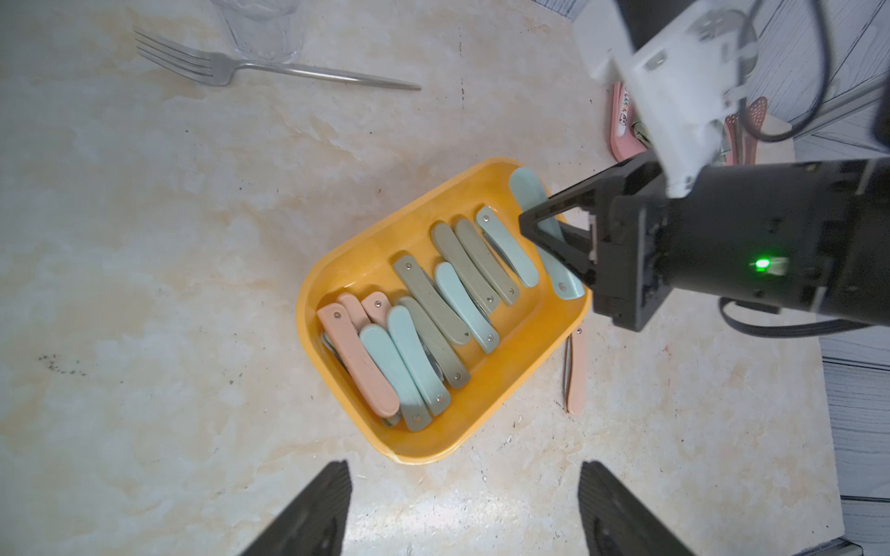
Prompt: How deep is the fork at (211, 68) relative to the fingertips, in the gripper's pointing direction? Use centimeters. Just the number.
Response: 24.8

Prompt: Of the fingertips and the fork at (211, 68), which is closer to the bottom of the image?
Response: the fingertips

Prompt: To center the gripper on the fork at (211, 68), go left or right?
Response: left

